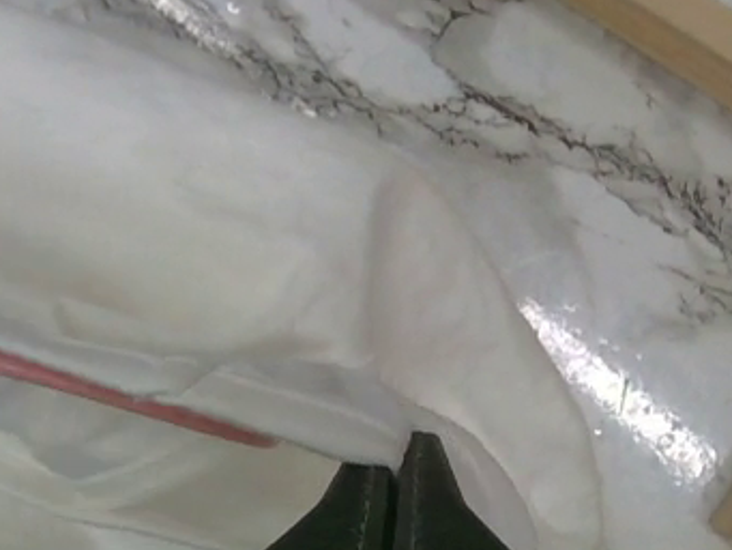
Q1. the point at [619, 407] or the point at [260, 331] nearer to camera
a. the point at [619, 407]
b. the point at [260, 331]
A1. b

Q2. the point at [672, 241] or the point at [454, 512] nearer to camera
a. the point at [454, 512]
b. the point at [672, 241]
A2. a

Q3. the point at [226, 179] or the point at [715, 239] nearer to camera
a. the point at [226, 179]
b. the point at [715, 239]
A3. a

